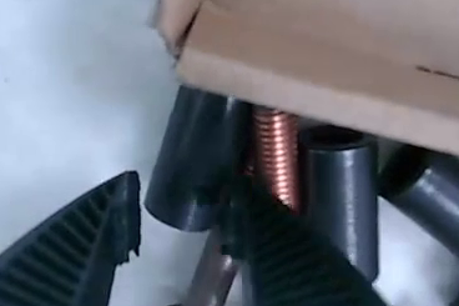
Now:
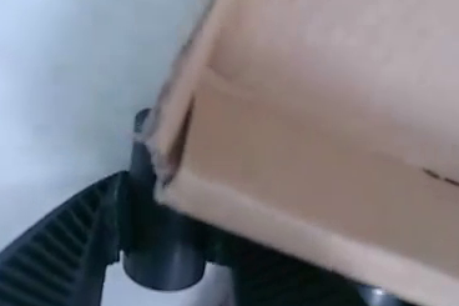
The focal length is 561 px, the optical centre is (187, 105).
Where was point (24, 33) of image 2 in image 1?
out of view
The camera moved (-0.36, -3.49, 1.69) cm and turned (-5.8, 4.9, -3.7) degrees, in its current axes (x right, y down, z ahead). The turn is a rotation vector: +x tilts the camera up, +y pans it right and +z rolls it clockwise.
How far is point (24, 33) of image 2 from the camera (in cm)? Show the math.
Same point in image 1: out of view, so can't triangulate
Estimated depth ≈ 11.4 cm
